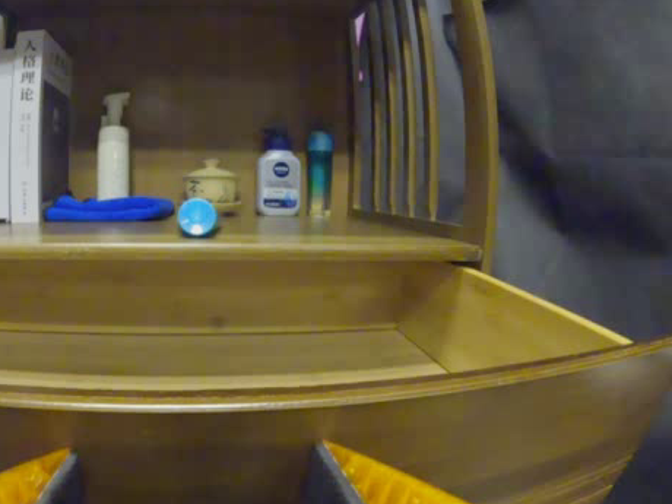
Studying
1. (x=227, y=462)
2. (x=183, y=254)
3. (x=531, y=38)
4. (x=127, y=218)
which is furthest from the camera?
(x=531, y=38)

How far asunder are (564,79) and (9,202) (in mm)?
956

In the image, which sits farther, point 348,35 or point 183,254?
point 348,35

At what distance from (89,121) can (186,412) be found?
0.600m

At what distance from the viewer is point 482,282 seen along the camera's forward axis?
14.85 inches

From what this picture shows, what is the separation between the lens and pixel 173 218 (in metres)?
0.518

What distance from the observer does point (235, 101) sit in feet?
2.106

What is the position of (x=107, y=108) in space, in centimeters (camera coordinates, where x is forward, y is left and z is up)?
(56.2, 29.9, 23.2)

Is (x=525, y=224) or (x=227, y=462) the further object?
(x=525, y=224)

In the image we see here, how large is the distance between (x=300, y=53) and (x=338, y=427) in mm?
665

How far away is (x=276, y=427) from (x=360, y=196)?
57.1 cm

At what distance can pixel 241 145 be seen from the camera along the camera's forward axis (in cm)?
65.2

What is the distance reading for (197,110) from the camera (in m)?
0.626

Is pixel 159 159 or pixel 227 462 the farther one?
pixel 159 159

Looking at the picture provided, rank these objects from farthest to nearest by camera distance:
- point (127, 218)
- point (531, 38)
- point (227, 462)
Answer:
point (531, 38), point (127, 218), point (227, 462)

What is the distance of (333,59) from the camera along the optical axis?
26.92 inches

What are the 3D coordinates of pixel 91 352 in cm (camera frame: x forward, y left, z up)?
(38.5, 22.3, -10.9)

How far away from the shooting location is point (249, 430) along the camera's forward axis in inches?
5.33

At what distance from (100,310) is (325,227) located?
264mm

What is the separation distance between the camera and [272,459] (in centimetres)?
14.0

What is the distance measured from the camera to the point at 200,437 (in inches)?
5.14

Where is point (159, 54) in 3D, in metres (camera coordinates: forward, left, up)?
(0.596, 0.235, 0.336)

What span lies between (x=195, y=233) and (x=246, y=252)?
0.055 m
